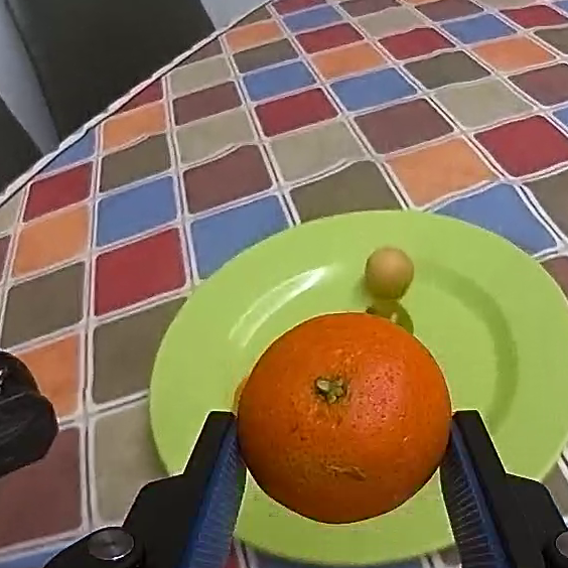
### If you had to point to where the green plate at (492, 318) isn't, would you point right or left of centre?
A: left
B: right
A

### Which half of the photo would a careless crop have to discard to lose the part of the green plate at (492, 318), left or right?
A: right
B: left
A

